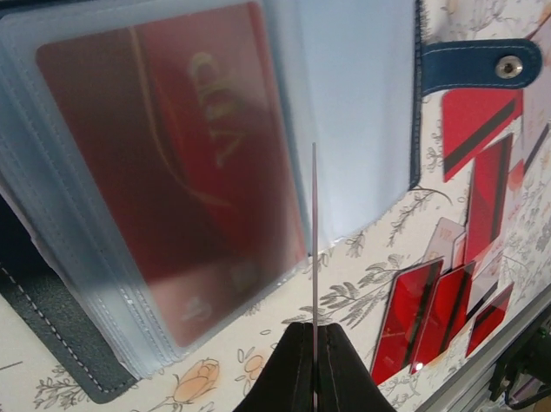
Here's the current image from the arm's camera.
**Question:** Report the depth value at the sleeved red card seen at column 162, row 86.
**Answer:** Estimated at 85 mm.

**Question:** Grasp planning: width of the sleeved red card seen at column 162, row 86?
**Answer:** About 53 mm across.

